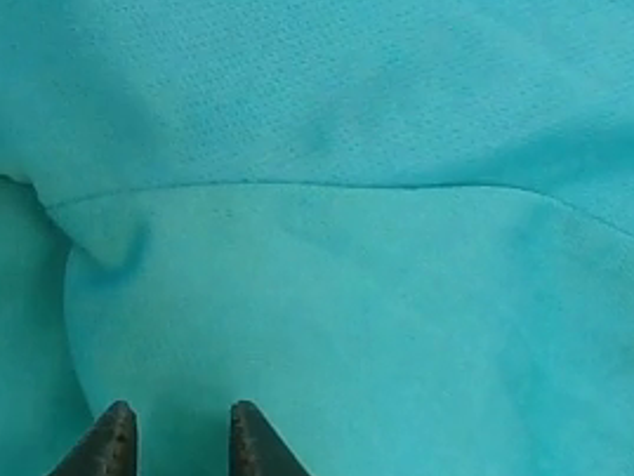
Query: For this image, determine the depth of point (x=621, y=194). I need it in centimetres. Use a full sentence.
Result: From where the picture was taken, point (x=621, y=194) is about 20.3 cm away.
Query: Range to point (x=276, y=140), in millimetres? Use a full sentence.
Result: The range from the camera to point (x=276, y=140) is 173 mm.
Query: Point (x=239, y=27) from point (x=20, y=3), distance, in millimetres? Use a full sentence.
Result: The 3D distance between point (x=239, y=27) and point (x=20, y=3) comes to 39 mm.
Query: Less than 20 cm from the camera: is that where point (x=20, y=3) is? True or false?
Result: true
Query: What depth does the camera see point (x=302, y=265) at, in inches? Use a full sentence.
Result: Point (x=302, y=265) lies at roughly 6.9 in from the camera.
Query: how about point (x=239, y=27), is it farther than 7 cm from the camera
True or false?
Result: true
